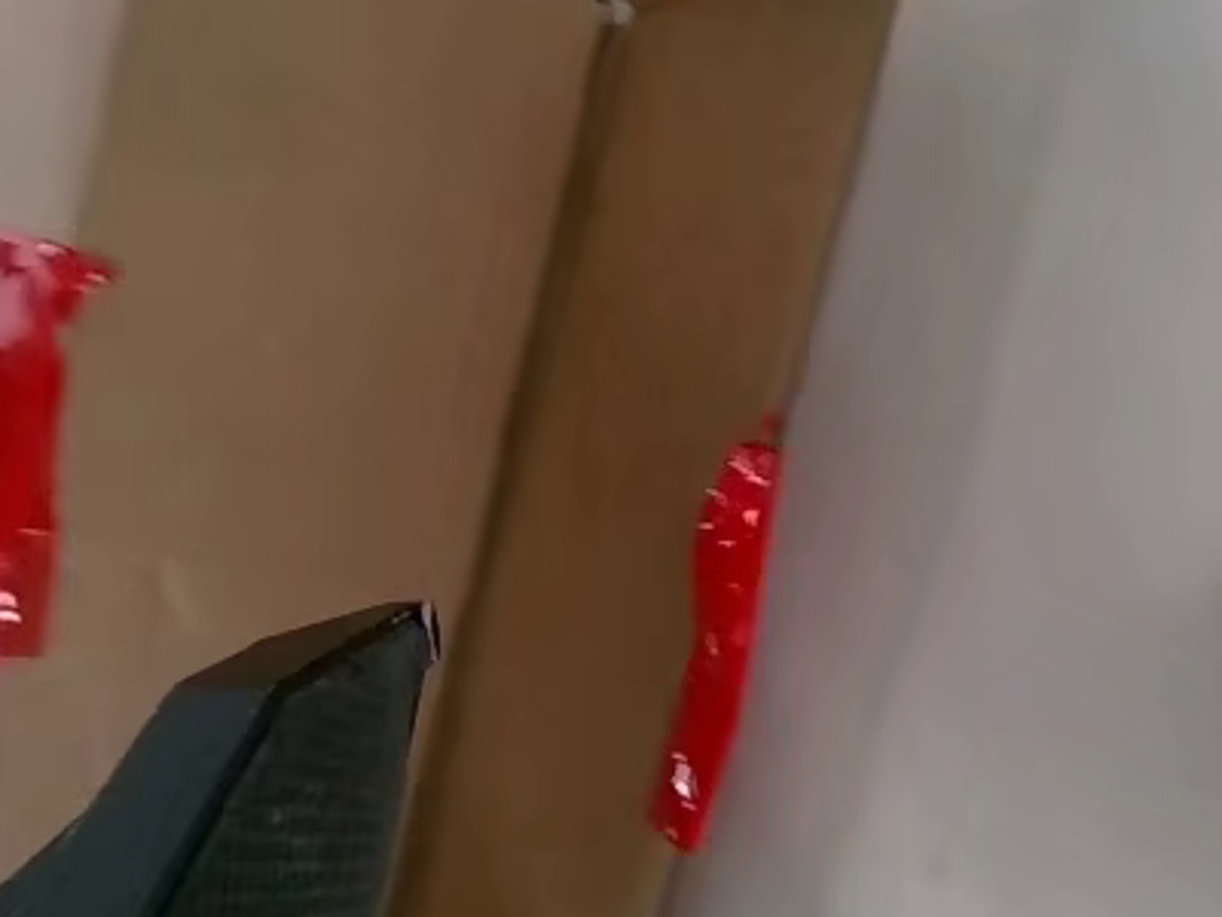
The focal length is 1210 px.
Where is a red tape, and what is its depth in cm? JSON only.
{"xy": [716, 625], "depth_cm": 13.2}
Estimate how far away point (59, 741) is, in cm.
12.1
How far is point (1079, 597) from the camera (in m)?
0.12
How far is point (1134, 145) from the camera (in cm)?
12.1
